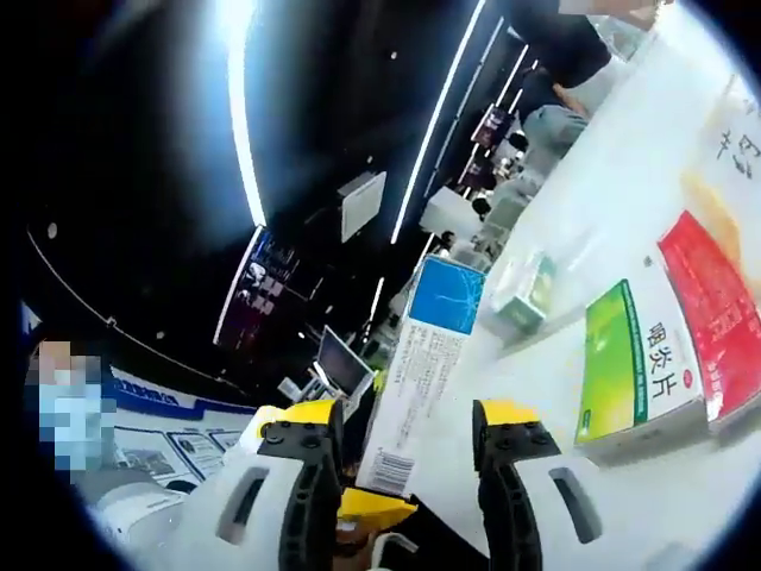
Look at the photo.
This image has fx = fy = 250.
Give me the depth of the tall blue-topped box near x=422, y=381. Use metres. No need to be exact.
0.11 meters
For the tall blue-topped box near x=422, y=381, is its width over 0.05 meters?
No
